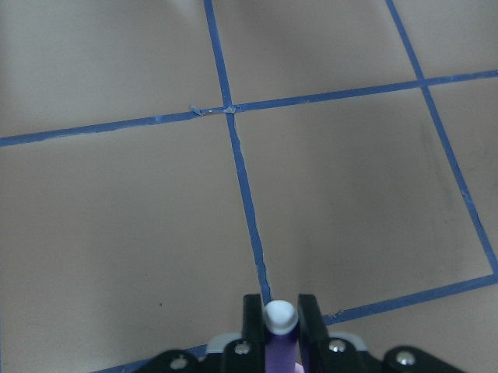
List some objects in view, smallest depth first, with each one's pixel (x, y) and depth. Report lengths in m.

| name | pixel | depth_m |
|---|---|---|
| blue tape | [443, 291] | 0.366 |
| blue tape | [239, 160] | 0.387 |

